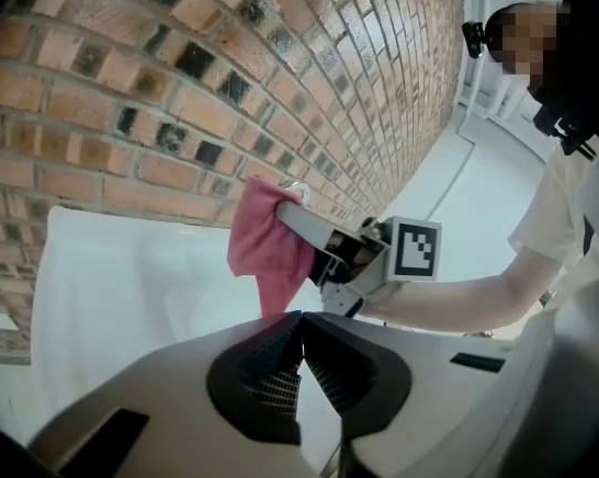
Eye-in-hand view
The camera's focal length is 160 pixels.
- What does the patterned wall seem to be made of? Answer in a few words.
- Reddish and dark bricks
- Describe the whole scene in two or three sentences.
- A wide-angle view shows a gripper's dark jaws at the bottom edge, with a second gripper beyond them holding a piece of pink fabric near a smooth white surface. A brick wall in orange, tan and dark tones fills much of the upper part of the view. On the right, a person in a light short-sleeved top, with their face blurred out, reaches an arm toward the second gripper.
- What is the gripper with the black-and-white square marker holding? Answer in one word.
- Cloth
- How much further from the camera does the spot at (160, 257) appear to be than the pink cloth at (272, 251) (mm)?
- Approximately 78 mm
